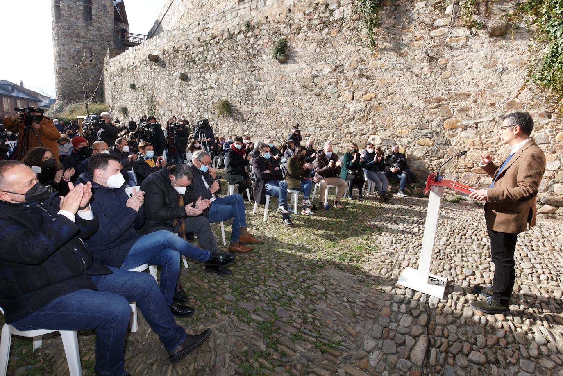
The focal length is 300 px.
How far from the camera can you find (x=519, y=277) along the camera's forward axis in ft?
10.5

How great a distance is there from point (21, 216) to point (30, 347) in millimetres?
1211

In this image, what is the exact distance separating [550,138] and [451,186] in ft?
15.3

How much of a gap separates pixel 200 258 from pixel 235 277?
534 mm

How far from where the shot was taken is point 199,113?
1150 centimetres

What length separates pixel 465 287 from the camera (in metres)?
2.98

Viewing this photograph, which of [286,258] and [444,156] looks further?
[444,156]

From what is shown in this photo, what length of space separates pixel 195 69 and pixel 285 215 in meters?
8.84

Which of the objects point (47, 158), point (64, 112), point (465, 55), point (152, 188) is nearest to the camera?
point (152, 188)

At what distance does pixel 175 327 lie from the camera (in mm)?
2027

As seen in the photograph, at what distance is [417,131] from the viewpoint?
703cm

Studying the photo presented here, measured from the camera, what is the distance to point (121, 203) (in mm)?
2480

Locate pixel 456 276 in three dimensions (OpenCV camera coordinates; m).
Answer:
(1.89, 0.95, 3.19)

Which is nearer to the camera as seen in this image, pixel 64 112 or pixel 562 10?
pixel 562 10

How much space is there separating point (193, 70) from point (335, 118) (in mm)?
6436

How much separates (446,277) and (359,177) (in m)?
3.65

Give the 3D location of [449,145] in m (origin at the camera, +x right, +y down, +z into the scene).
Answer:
(3.79, -0.96, 6.70)

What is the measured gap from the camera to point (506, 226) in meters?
2.47

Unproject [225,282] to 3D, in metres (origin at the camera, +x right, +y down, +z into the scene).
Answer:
(-0.55, 0.93, 2.92)

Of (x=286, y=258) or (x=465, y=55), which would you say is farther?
(x=465, y=55)

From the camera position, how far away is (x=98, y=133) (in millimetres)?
6199

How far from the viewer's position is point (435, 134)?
269 inches

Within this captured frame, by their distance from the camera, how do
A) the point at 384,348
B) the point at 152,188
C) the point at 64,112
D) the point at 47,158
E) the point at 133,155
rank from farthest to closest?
1. the point at 64,112
2. the point at 133,155
3. the point at 47,158
4. the point at 152,188
5. the point at 384,348
